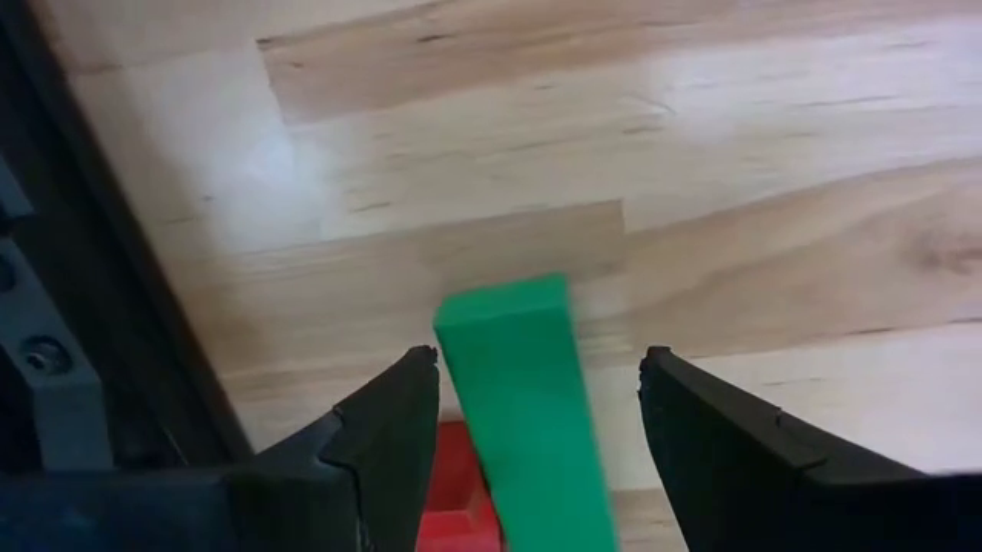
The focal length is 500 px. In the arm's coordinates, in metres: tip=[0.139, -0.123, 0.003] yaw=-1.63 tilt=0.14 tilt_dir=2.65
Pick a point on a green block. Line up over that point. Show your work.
Green block: at (520, 407)
Going straight down, the gripper lands at: (541, 364)
Error right in the image ≈ -0.004 m
Error up in the image ≈ -0.012 m
Image right, in the arm's axes = (cos(yaw), sin(yaw)) = (cos(-1.63), sin(-1.63)) = (-0.059, -0.998)
Image up, in the arm's axes = (-sin(yaw), cos(yaw)) = (0.998, -0.059)
Move = error right × image right + error up × image up = -0.004 × (-0.059, -0.998) + (-0.012) × (0.998, -0.059) = (-0.012, 0.005) m
Goal = tip + move = (0.139, -0.123) + (-0.012, 0.005) = (0.127, -0.118) m
Distance to move = √((-0.012)² + 0.005²) = 0.013 m
Lined up before moving (within 0.02 m)? 0.013 < 0.02, so yes
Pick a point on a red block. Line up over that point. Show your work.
Red block: at (456, 489)
Going straight down, the gripper lands at: (541, 364)
Error right in the image ≈ -0.019 m
Error up in the image ≈ -0.031 m
Image right, in the arm's axes = (cos(yaw), sin(yaw)) = (cos(-1.63), sin(-1.63)) = (-0.059, -0.998)
Image up, in the arm's axes = (-sin(yaw), cos(yaw)) = (0.998, -0.059)
Move = error right × image right + error up × image up = -0.019 × (-0.059, -0.998) + (-0.031) × (0.998, -0.059) = (-0.030, 0.021) m
Goal = tip + move = (0.139, -0.123) + (-0.030, 0.021) = (0.109, -0.102) m
Distance to move = √((-0.030)² + 0.021²) = 0.037 m
Lined up before moving (within 0.02 m)? 0.037 ≥ 0.02, so no
